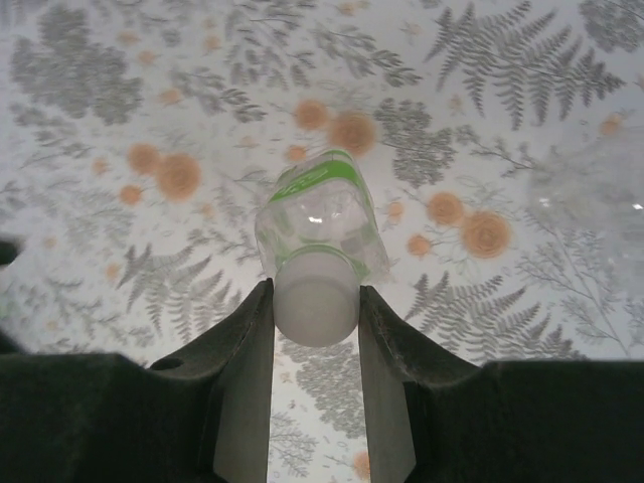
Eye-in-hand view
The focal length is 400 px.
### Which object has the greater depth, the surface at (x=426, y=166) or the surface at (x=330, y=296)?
The surface at (x=426, y=166)

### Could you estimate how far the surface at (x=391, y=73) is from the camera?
34.8cm

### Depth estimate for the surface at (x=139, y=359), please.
40.5cm

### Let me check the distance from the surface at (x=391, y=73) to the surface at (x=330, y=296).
27.4cm

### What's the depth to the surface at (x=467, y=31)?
33.5cm

